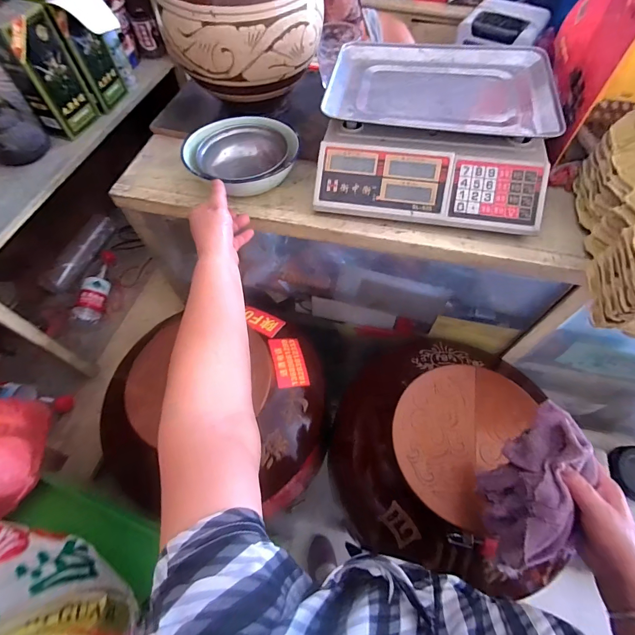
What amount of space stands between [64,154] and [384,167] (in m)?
0.636

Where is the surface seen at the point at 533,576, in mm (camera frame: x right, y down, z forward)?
(390, 467, 625)

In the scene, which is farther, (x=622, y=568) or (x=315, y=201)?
(x=315, y=201)

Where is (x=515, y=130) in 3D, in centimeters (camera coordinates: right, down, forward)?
(27.4, -25.9, 47.9)

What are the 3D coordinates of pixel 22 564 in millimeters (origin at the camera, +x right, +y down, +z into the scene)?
(-283, 237, 333)

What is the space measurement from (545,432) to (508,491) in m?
0.090

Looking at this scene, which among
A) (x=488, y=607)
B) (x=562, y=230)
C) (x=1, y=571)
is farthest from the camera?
(x=562, y=230)

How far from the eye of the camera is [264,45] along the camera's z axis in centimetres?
49.3

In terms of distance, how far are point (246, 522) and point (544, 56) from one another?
0.750m

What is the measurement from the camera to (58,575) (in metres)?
0.323

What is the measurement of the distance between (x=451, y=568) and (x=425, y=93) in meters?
0.691

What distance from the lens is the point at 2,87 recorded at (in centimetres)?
65.7

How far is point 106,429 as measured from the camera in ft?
2.074

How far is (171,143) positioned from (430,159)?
451 millimetres

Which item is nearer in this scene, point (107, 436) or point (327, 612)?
point (327, 612)

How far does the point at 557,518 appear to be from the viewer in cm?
33.3

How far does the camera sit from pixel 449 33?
1.987 metres

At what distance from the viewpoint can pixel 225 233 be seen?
1.388 ft

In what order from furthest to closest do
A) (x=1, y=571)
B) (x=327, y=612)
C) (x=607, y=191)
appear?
(x=607, y=191)
(x=1, y=571)
(x=327, y=612)

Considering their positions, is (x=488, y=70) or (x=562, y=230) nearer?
(x=562, y=230)

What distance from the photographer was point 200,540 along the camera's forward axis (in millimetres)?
208

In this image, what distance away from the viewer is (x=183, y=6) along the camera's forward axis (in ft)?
1.529

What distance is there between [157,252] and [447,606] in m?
0.673
